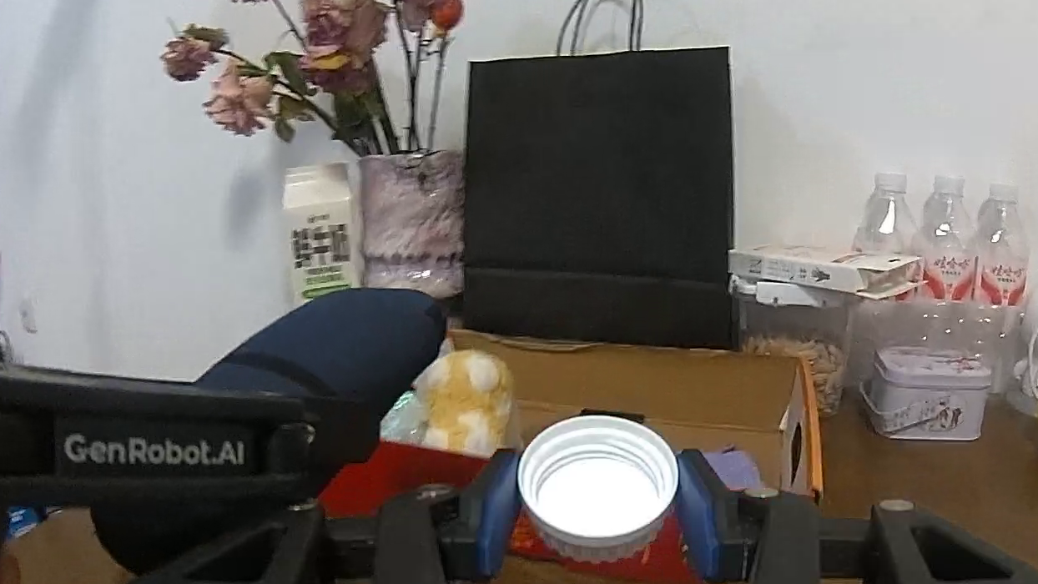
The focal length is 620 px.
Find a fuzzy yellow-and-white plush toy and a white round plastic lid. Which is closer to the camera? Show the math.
Fuzzy yellow-and-white plush toy: pixel (464, 392), depth ≈ 38.9 cm
White round plastic lid: pixel (594, 479), depth ≈ 12.9 cm
Depths: 12.9 < 38.9
Closer to the camera: white round plastic lid
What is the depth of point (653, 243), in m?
0.53
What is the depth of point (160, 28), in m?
0.75
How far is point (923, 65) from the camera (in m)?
0.52
